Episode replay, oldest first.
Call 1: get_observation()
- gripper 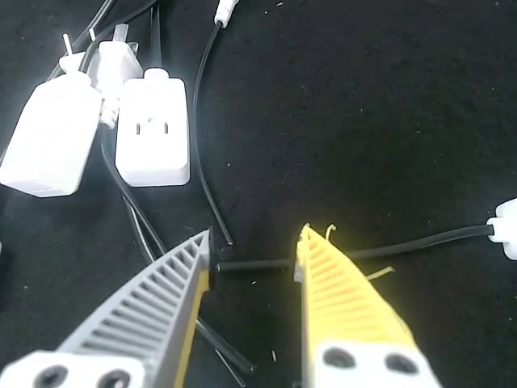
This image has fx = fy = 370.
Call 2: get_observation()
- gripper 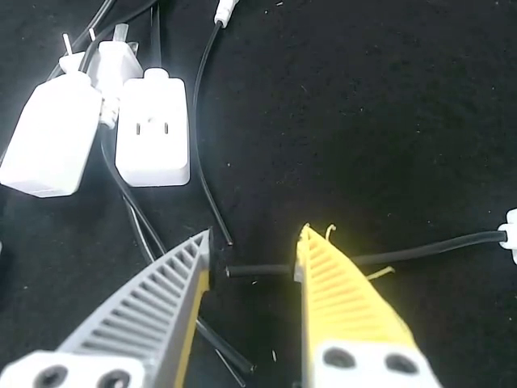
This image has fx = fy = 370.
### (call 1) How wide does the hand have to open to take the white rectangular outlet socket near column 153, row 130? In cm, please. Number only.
3

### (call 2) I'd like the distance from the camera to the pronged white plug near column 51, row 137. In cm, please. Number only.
15

